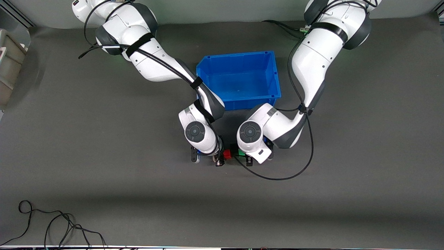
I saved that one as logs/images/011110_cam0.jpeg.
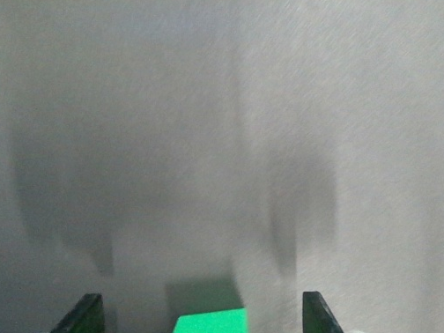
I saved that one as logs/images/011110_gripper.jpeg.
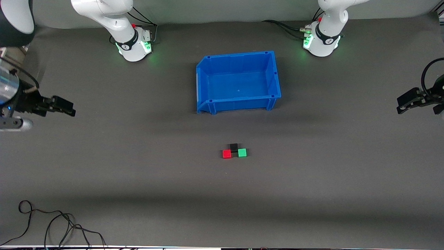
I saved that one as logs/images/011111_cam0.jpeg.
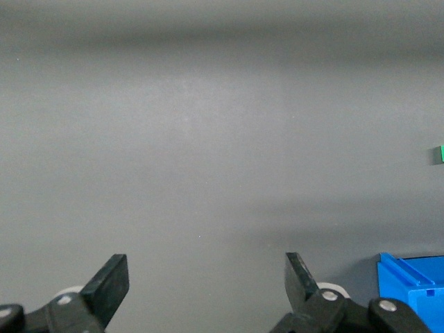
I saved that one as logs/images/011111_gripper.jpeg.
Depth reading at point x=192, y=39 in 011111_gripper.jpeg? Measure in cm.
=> Roughly 57.3 centimeters.
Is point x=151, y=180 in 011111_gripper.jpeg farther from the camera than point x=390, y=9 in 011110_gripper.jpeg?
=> Yes.
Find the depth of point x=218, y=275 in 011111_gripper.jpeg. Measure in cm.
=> Roughly 61.7 centimeters.
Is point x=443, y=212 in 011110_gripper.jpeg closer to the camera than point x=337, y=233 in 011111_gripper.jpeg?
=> Yes.
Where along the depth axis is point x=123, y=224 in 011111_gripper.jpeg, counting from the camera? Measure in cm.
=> Roughly 61.8 centimeters.
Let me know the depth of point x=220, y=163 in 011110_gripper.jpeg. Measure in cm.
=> Roughly 16.7 centimeters.
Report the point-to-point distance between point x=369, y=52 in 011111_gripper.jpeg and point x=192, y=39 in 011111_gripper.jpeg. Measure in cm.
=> Roughly 37.3 centimeters.
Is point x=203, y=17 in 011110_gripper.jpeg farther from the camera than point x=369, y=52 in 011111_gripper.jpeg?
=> No.
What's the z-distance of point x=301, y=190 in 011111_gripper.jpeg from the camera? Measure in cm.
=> Roughly 59.1 centimeters.
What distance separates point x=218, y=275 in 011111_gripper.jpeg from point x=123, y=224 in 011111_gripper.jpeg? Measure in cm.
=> Roughly 24.8 centimeters.
